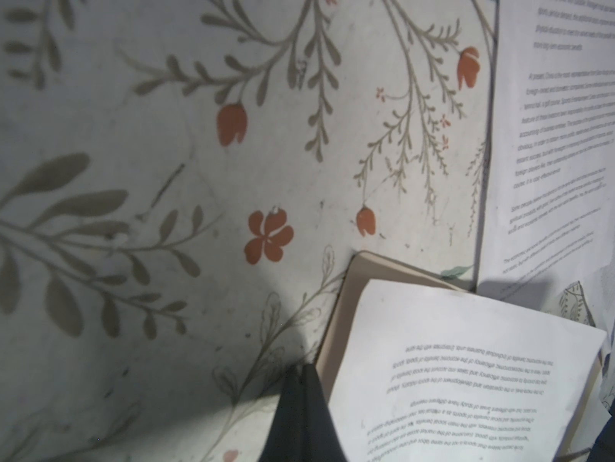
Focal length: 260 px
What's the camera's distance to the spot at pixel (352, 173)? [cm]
That's 9.1 cm.
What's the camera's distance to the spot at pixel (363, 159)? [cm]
That's 9.2 cm.
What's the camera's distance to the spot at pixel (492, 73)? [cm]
That's 11.7 cm.
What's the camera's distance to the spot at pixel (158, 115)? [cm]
That's 6.0 cm.
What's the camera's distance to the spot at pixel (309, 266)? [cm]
That's 9.0 cm.
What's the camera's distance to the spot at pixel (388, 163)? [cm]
That's 9.8 cm.
